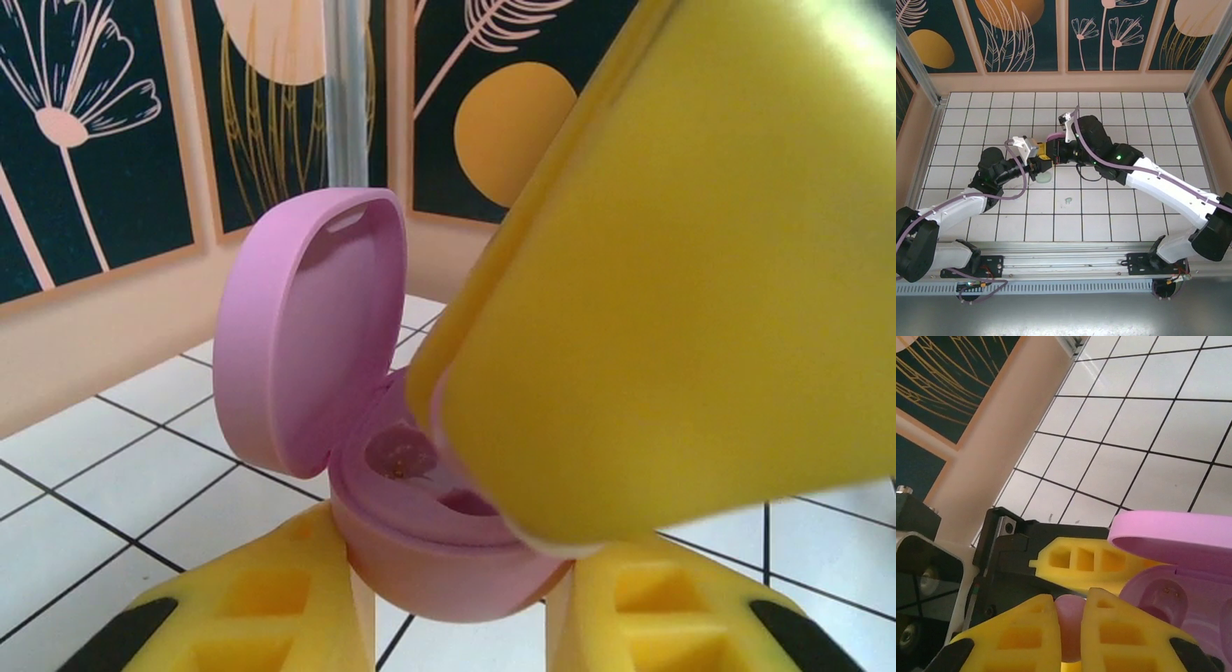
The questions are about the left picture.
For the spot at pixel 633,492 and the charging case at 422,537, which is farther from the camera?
the charging case at 422,537
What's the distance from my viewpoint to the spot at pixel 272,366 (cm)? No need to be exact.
6 cm
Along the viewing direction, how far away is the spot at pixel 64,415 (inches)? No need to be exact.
20 in
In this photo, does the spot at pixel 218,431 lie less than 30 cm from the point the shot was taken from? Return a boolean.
false
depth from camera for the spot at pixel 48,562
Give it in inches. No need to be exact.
15 in
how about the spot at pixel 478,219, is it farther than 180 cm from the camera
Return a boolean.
false
